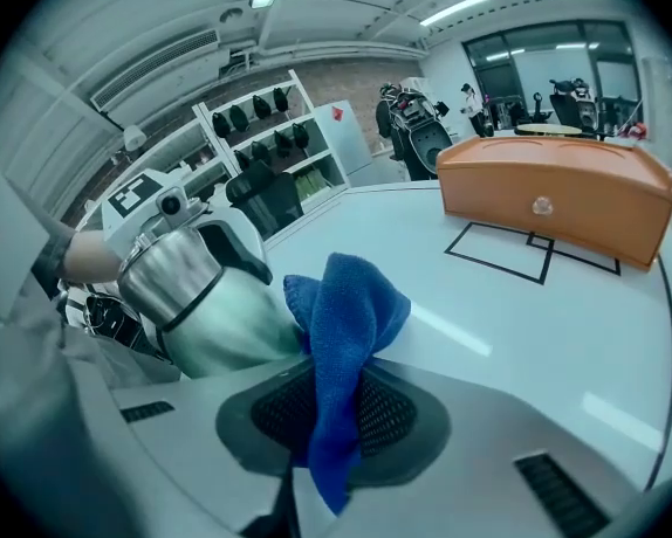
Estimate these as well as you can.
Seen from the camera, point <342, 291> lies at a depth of 4 inches.
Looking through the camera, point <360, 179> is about 81 inches away.
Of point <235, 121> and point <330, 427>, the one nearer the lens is point <330, 427>.
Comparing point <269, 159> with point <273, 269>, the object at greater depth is point <269, 159>.
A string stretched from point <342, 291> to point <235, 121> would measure 77 inches.
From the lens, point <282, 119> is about 64 inches away.
